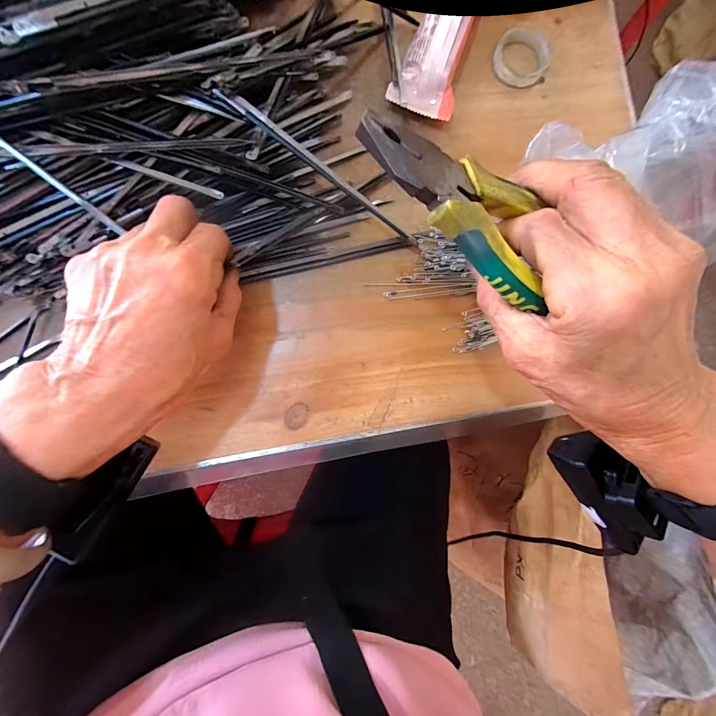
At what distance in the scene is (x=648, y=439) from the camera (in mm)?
148

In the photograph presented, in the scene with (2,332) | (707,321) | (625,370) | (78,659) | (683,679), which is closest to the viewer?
(625,370)

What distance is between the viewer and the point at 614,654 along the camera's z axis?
0.301 meters

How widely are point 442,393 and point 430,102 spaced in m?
0.234

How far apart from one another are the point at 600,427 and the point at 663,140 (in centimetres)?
21.2

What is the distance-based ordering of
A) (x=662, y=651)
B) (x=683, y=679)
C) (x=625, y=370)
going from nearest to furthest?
(x=625, y=370) < (x=683, y=679) < (x=662, y=651)

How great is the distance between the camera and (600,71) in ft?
0.985

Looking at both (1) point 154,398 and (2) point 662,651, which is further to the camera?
(2) point 662,651

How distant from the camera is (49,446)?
0.461ft

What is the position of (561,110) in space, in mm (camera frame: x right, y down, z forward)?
(181, -220, 291)

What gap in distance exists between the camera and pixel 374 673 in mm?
248

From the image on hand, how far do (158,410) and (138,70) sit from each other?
0.196 meters

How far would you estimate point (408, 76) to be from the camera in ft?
0.857

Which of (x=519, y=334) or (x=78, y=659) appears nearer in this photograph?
(x=519, y=334)

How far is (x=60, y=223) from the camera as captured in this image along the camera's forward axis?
0.218 meters

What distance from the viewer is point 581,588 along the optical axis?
323mm

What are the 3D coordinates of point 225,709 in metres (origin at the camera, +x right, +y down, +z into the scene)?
(-0.089, 0.235, 0.220)

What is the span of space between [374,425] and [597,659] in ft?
1.037

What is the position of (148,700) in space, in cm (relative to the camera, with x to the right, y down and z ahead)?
(-15.4, 25.2, 24.2)

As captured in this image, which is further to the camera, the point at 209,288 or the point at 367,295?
the point at 367,295

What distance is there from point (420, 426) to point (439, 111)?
25.4cm

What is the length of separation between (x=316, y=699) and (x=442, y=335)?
0.272 meters

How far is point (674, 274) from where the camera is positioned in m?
0.117
